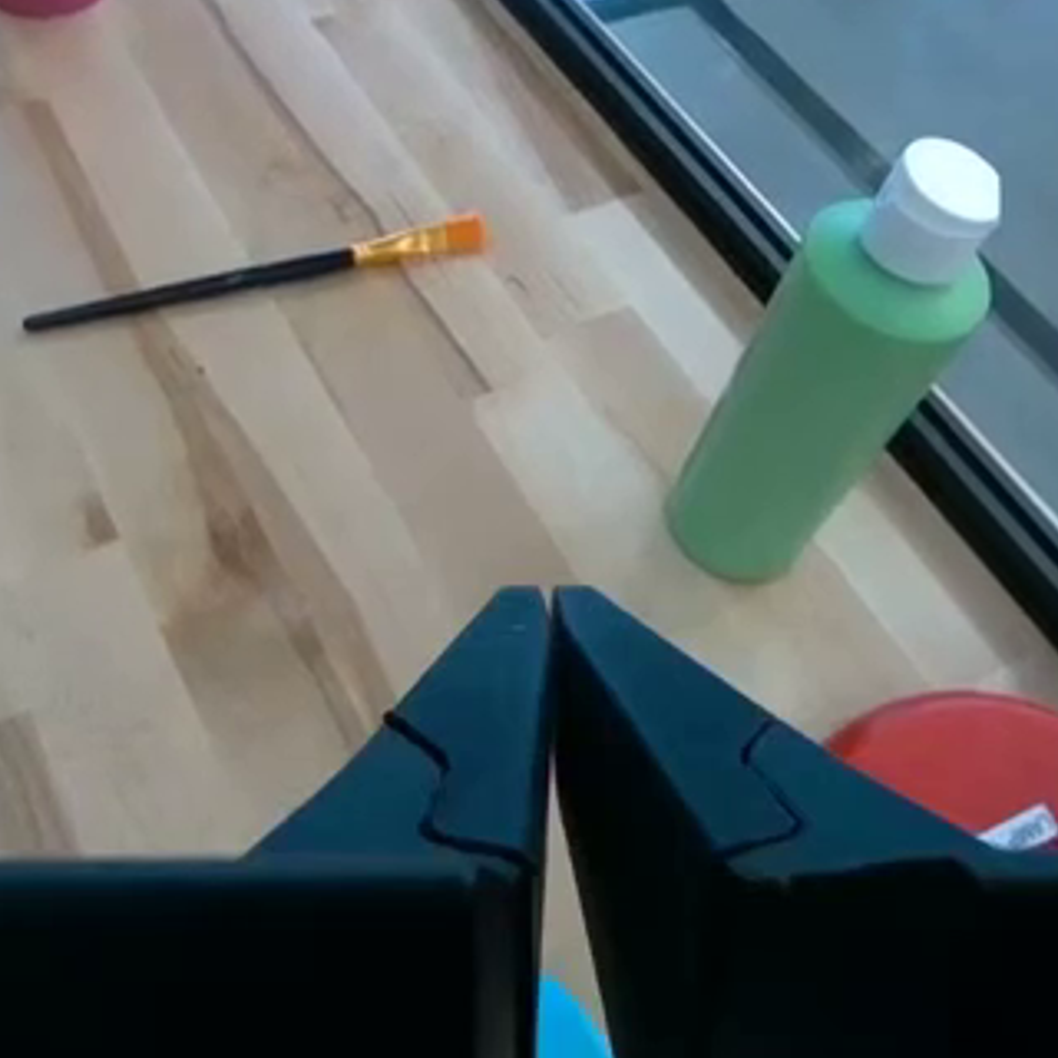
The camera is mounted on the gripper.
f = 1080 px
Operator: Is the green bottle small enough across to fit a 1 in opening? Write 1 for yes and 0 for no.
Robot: 0
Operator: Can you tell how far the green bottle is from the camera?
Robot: Roughly 11.2 in.
